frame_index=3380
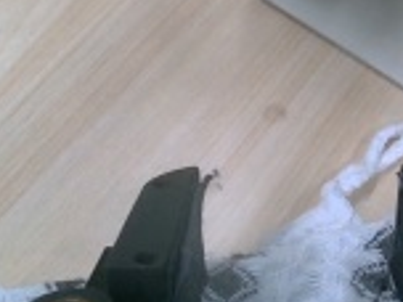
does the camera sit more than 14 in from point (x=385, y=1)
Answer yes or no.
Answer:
no
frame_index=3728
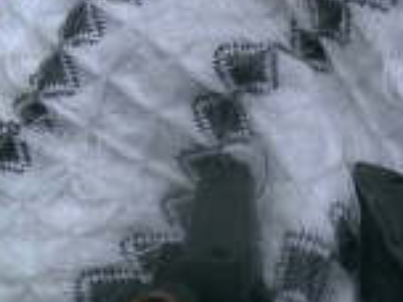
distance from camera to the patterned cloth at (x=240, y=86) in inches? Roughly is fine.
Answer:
4 in
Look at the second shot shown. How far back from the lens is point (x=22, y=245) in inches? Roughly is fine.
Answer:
4 in
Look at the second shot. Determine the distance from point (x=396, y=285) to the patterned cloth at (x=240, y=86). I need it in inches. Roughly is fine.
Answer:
2 in
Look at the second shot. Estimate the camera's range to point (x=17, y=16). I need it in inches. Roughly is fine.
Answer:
5 in
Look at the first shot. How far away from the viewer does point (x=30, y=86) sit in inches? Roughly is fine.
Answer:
7 in
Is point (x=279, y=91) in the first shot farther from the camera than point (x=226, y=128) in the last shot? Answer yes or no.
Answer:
yes
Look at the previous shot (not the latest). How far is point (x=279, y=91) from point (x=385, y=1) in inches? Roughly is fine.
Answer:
2 in
